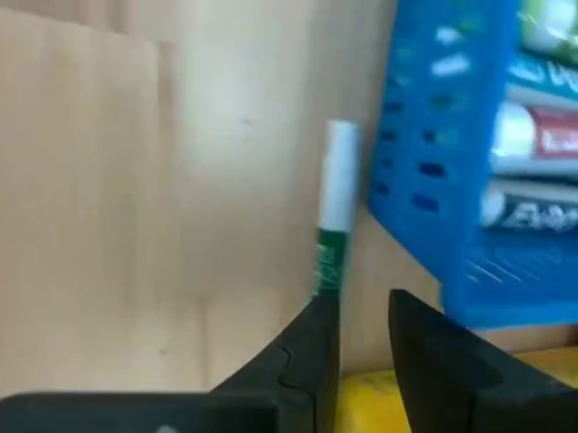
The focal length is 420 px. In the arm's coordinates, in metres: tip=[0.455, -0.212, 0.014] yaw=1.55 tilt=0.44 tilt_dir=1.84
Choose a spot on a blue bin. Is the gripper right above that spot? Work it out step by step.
Blue bin: at (553, 192)
Spot straight below the gripper: (338, 283)
Gap right in the image: about 0.071 m
Gap up in the image: about 0.025 m
Image right, in the arm's axes = (cos(yaw), sin(yaw)) = (cos(1.55), sin(1.55)) = (0.021, 1.000)
Image up, in the arm's axes = (-sin(yaw), cos(yaw)) = (-1.000, 0.021)
Move = gap right * image right + gap up * image up = 0.071 * (0.021, 1.000) + 0.025 * (-1.000, 0.021) = (-0.024, 0.072) m
New position = tip + move = (0.455, -0.212) + (-0.024, 0.072) = (0.431, -0.140) m
Distance to move = sqrt((-0.024)^2 + 0.072^2) = 0.076 m
Lined up (within 0.02 m)? 0.076 >= 0.02, so no
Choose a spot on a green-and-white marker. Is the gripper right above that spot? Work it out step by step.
Green-and-white marker: at (331, 210)
Spot straight below the gripper: (338, 283)
Gap right in the image: about -0.002 m
Gap up in the image: about 0.022 m
Image right, in the arm's axes = (cos(yaw), sin(yaw)) = (cos(1.55), sin(1.55)) = (0.021, 1.000)
Image up, in the arm's axes = (-sin(yaw), cos(yaw)) = (-1.000, 0.021)
Move = gap right * image right + gap up * image up = -0.002 * (0.021, 1.000) + 0.022 * (-1.000, 0.021) = (-0.022, -0.002) m
New position = tip + move = (0.455, -0.212) + (-0.022, -0.002) = (0.433, -0.214) m
Distance to move = sqrt((-0.022)^2 + (-0.002)^2) = 0.022 m
Lined up (within 0.02 m)? 0.022 >= 0.02, so no
